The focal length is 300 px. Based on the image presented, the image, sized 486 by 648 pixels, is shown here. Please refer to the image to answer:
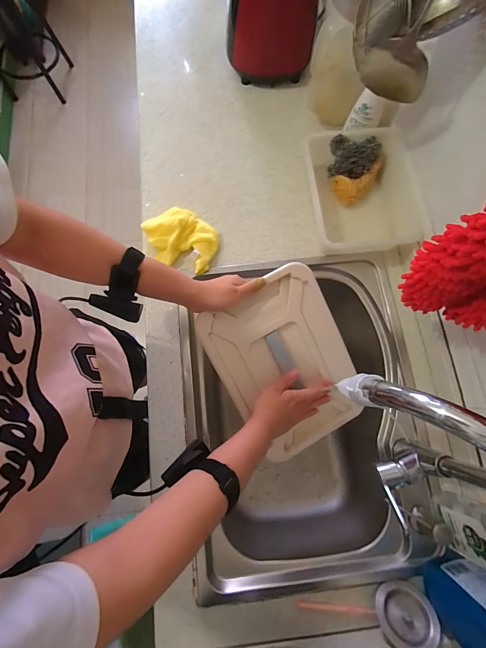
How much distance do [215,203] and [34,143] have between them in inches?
65.94

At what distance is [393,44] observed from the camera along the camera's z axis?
1.301ft

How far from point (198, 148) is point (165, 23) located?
1.251 ft

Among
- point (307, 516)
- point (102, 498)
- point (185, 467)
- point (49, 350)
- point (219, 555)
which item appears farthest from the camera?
point (307, 516)

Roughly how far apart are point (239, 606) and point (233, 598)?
15 mm

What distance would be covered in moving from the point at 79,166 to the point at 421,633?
2.209 metres

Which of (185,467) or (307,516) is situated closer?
(185,467)

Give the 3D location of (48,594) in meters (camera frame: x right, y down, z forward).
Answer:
(-0.132, 0.184, 0.206)

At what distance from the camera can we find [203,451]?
1.340 feet

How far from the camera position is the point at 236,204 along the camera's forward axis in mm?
656

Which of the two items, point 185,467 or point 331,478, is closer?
point 185,467

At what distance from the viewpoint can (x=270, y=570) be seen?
50.2cm

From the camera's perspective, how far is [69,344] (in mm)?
329

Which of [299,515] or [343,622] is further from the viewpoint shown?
[299,515]

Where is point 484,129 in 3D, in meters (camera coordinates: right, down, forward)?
(0.361, -0.291, 0.453)

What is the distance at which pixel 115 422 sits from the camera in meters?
0.420

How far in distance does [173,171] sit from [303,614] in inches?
33.89

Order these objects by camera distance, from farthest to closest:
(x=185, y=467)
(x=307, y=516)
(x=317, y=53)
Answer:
1. (x=307, y=516)
2. (x=317, y=53)
3. (x=185, y=467)

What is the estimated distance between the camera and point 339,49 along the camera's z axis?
1.773ft

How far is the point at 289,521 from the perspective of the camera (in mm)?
634

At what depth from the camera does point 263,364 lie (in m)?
0.505

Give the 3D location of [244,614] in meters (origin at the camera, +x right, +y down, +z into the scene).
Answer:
(0.003, 0.457, 0.476)

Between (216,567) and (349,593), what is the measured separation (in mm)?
217
